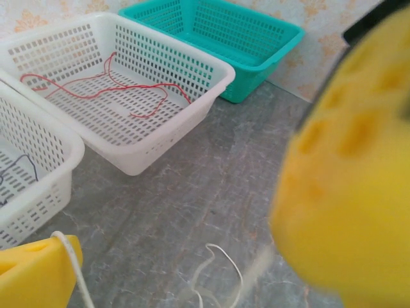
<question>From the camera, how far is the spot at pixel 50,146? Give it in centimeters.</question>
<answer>31.9</answer>
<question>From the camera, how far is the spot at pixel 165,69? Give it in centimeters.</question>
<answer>49.8</answer>
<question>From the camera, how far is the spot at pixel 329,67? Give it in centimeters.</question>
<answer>57.4</answer>
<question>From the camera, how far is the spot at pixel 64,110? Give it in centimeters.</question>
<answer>45.9</answer>
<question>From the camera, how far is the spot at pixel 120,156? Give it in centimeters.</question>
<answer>28.3</answer>
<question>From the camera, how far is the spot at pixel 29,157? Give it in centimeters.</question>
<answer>36.5</answer>
